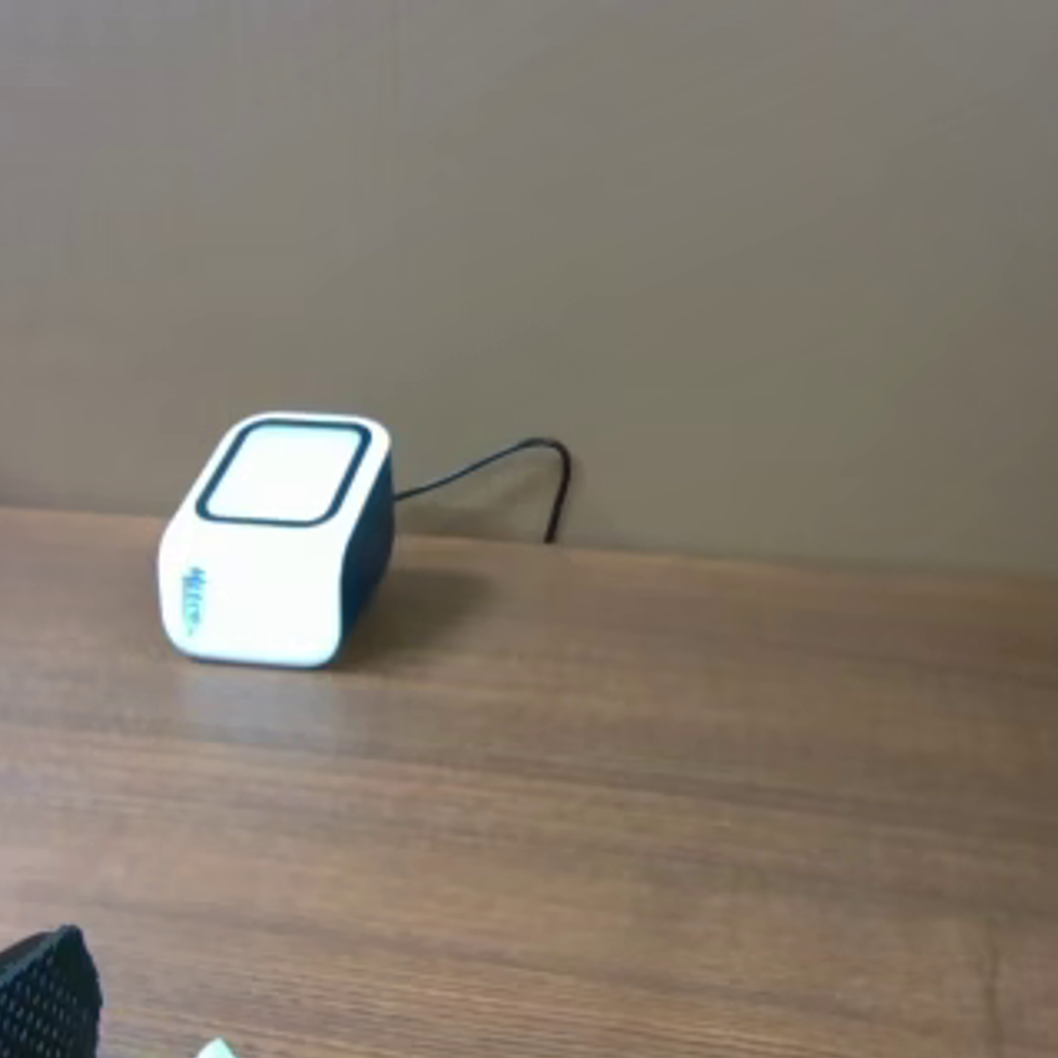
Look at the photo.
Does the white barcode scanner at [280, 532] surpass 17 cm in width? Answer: No.
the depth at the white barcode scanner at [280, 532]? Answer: The depth is 49.1 cm.
